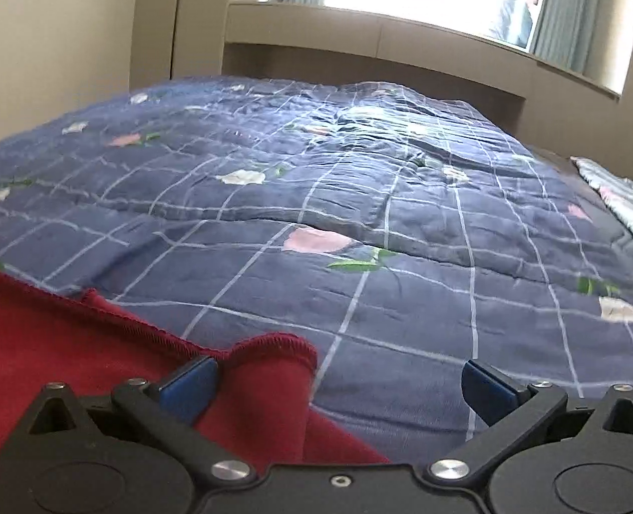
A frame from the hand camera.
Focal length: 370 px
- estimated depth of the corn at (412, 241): Not in view.
- pixel of the beige headboard ledge: (386, 35)
- depth at the spot at (603, 263): 28.9 cm.
- the spot at (200, 473) vs the spot at (523, 337) closest: The spot at (200, 473).
